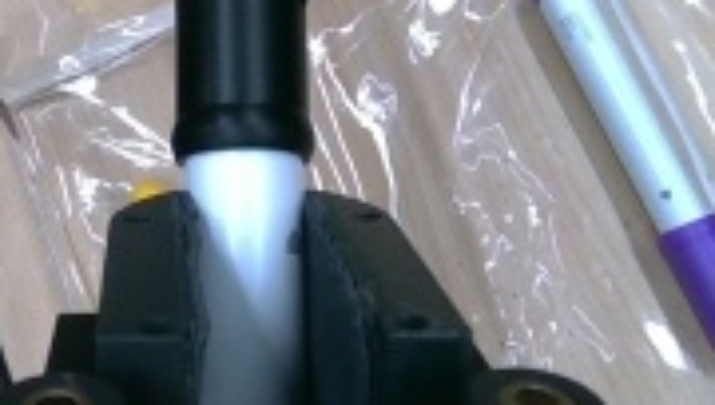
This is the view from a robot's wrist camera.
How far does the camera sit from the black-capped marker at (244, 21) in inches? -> That's 4.4 inches.
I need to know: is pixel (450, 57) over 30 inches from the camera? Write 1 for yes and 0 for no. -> 0
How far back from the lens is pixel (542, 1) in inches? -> About 11.4 inches.
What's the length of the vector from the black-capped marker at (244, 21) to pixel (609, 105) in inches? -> My estimate is 7.4 inches.
